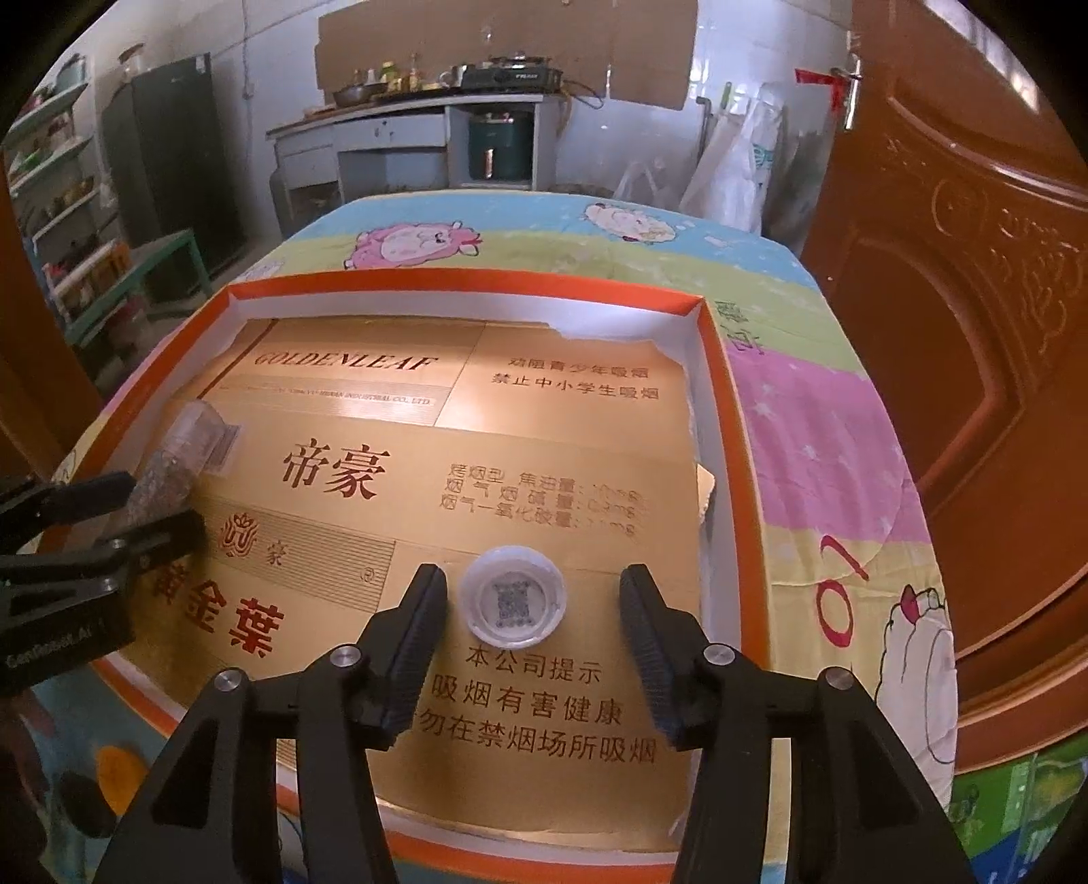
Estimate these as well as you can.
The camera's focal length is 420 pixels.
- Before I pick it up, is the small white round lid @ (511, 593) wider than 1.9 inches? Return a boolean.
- false
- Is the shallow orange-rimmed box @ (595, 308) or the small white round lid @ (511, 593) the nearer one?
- The closer one is the small white round lid.
